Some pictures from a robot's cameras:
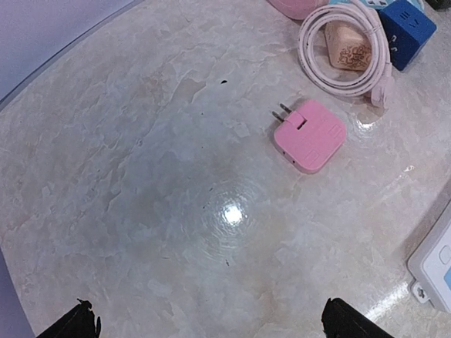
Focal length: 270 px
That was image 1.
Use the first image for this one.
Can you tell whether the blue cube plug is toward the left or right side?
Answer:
Right.
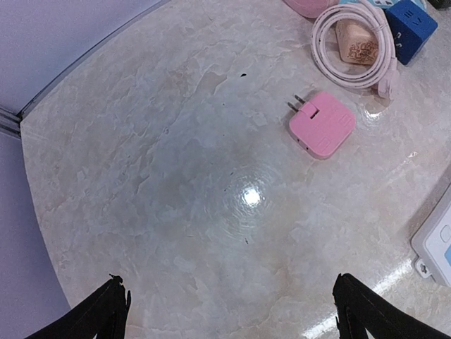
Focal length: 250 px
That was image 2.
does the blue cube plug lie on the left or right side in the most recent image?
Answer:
Right.
